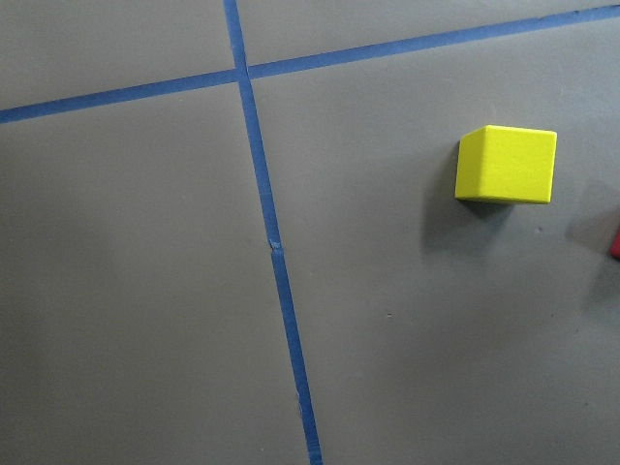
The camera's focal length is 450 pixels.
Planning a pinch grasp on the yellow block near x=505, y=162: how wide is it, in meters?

0.064 meters

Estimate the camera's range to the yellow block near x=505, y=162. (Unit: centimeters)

30.3 centimeters

